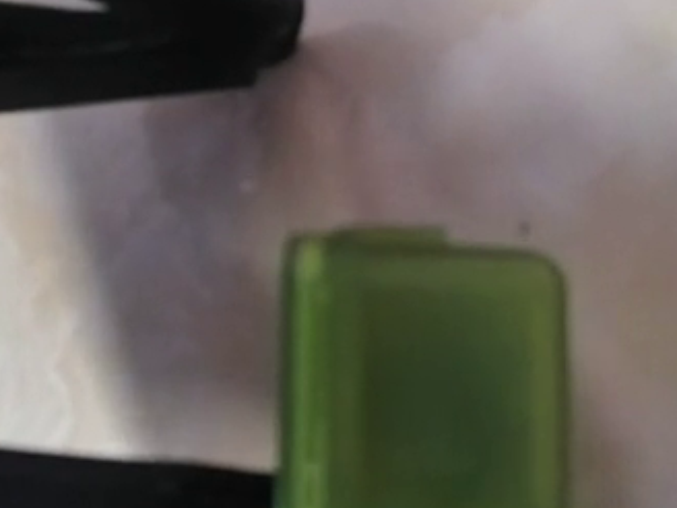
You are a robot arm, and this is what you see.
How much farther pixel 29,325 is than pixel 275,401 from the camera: 3.9 centimetres.
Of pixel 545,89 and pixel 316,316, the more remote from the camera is pixel 545,89.
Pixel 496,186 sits 12.3 centimetres from the camera.
